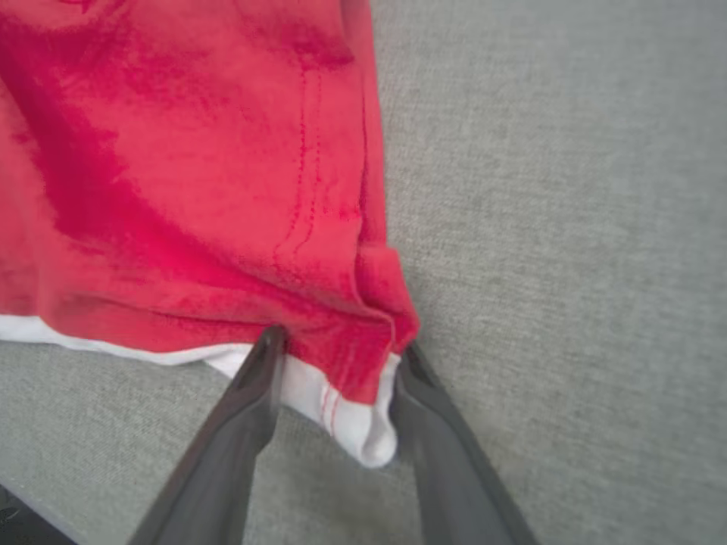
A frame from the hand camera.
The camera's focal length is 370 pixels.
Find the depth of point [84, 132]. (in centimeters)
About 13.0 centimeters.
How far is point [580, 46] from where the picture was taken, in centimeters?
About 10.5 centimeters.
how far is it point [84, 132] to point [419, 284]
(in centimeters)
About 13.2 centimeters.
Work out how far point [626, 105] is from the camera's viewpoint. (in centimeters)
About 9.8 centimeters.
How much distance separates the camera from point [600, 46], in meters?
About 0.103 meters.
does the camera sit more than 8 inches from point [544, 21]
No.
